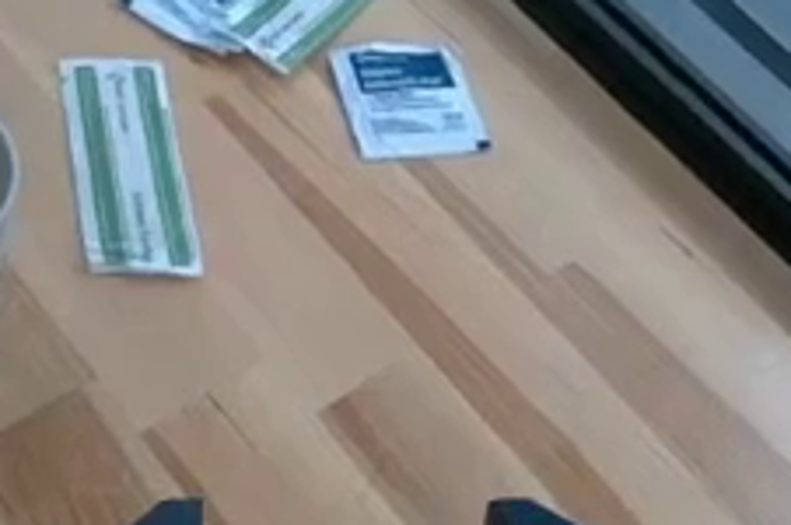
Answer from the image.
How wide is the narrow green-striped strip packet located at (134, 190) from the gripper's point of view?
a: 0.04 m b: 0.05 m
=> a
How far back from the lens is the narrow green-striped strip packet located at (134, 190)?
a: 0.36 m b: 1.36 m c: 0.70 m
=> a
